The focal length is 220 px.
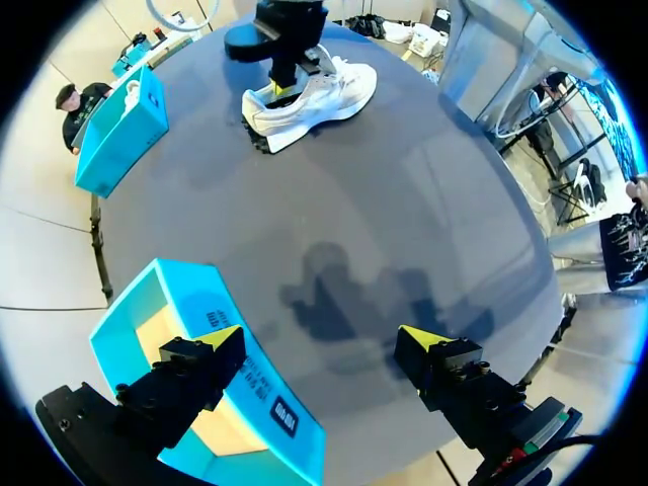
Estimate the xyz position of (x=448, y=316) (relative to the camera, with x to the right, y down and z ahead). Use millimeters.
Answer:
(213, 116, 304)

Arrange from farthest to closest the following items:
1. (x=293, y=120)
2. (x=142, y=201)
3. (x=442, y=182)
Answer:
1. (x=142, y=201)
2. (x=442, y=182)
3. (x=293, y=120)

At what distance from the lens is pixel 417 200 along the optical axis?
333mm

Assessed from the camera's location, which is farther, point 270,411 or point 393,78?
point 393,78

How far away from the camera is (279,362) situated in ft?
1.010

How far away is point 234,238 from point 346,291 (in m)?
0.203

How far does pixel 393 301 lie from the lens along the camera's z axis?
12.34 inches

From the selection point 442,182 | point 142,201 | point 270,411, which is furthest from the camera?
point 142,201

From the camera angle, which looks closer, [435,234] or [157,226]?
[435,234]

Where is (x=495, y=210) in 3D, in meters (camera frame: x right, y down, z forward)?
(0.350, -0.076, 0.322)

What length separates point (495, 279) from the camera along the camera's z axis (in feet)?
1.003

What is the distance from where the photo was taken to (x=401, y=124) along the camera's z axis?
1.165ft

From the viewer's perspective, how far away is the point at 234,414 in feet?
0.953

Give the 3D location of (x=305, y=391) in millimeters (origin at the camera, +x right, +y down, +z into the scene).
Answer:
(-28, 239, 299)

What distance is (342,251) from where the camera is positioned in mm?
328

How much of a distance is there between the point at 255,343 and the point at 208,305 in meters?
0.103

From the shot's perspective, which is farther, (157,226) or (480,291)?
(157,226)

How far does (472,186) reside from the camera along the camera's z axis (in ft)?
1.085

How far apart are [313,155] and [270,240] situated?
0.166 metres

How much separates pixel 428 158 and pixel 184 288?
446 mm

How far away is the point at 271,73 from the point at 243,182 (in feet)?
0.651

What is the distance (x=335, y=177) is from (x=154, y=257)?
396mm

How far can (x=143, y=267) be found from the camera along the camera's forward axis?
344mm
